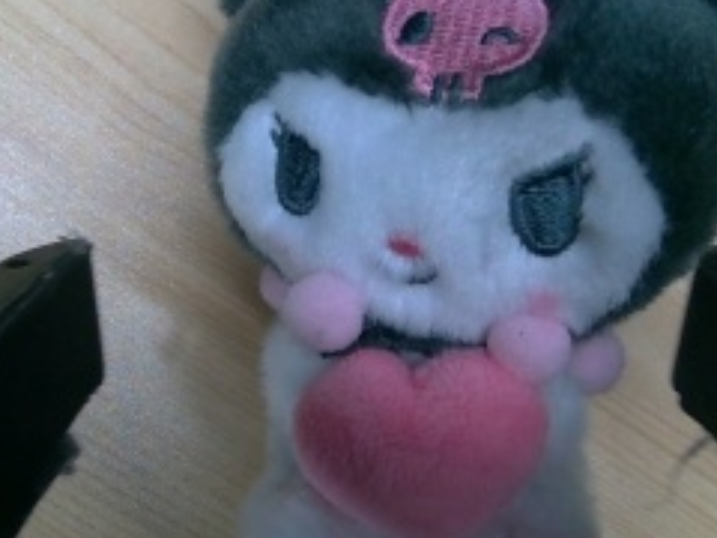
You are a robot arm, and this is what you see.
Question: Width across the pink heart, please.
Answer: 2.6 cm

Question: What's the straight distance from the pink heart located at 422,437 over to the small plush toy located at 479,118?
Answer: 3.9 cm

